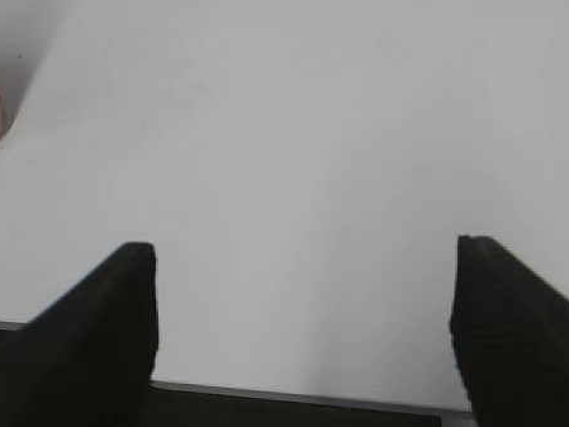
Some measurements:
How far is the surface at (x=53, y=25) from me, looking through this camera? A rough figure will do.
Roughly 49 cm.
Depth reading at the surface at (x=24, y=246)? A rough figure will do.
Roughly 40 cm.
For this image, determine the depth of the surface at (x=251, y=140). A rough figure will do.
Roughly 43 cm.
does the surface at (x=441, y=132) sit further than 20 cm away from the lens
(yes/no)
Yes.
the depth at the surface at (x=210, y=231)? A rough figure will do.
Roughly 39 cm.
